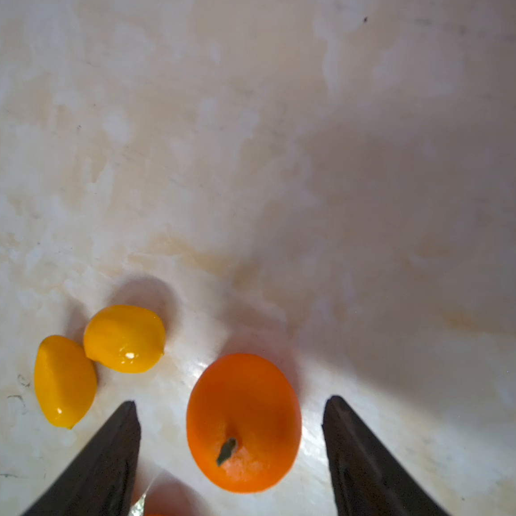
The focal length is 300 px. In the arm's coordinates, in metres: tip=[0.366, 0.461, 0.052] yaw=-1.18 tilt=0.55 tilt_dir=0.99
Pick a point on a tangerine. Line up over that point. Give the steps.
Tangerine: at (244, 419)
Going straight down, the gripper lands at: (238, 398)
Error right in the picture ≈ 0.003 m
Error up in the picture ≈ -0.006 m
Picture right, in the arm's axes = (cos(yaw), sin(yaw)) = (cos(-1.18), sin(-1.18)) = (0.381, -0.925)
Picture up, in the arm's axes = (-sin(yaw), cos(yaw)) = (0.925, 0.381)
Move = error right × picture right + error up × picture up = 0.003 × (0.381, -0.925) + (-0.006) × (0.925, 0.381) = (-0.004, -0.005) m
Target = tip + move = (0.366, 0.461) + (-0.004, -0.005) = (0.362, 0.456) m
Length of the move = √((-0.004)² + (-0.005)²) = 0.006 m
Lined up before the move (within 0.02 m)? 0.006 < 0.02, so yes
